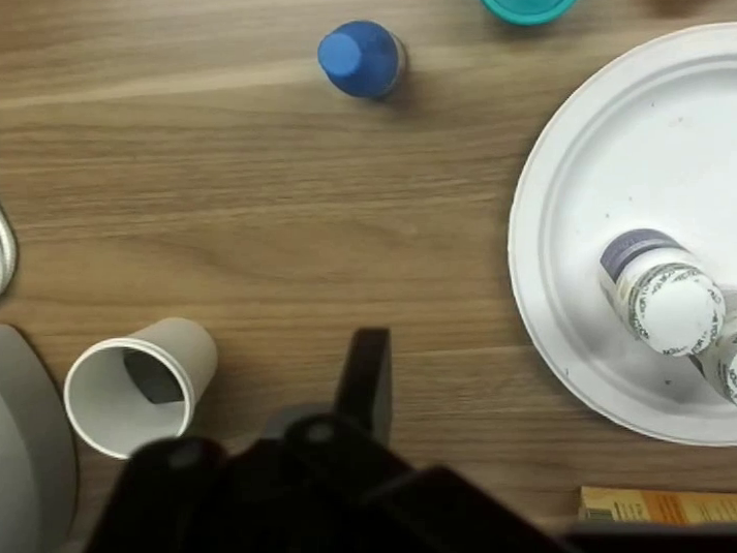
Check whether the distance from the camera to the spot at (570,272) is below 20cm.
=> no
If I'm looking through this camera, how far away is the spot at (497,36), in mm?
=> 381
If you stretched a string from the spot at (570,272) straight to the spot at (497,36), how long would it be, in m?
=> 0.13
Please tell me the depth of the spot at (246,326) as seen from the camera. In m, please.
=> 0.44
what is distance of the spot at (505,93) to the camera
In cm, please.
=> 39
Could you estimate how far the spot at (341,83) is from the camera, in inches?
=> 13
